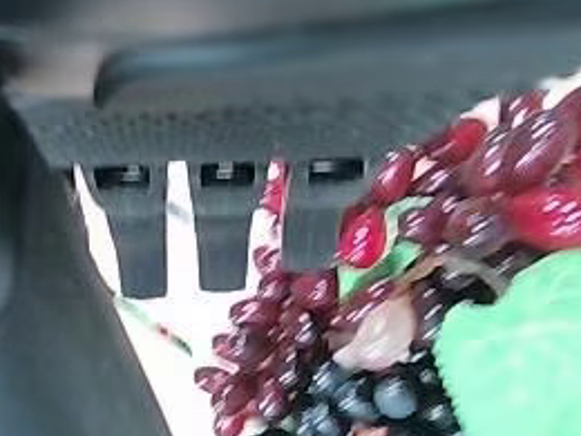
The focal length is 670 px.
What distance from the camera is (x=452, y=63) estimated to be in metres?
0.064

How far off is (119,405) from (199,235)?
0.280 feet

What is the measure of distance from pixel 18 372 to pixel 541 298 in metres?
0.229

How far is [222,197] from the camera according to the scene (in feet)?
0.436

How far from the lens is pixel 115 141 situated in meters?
0.079

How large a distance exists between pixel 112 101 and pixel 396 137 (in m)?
0.033

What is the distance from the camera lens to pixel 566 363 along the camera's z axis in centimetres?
25.0

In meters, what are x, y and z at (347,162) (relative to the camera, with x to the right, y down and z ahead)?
(0.008, -0.008, 0.117)

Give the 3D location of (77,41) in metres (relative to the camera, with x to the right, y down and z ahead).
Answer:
(-0.017, -0.014, 0.056)

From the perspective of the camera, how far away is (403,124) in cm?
7.8

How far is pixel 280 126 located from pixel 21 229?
35mm

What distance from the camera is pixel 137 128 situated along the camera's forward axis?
0.078 m

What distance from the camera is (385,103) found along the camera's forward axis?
0.072 m

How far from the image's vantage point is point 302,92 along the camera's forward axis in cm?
6.5

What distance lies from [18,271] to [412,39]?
3.7 centimetres

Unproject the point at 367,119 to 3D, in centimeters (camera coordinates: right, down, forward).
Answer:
(0.7, -1.0, 7.7)

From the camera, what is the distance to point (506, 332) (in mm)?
253
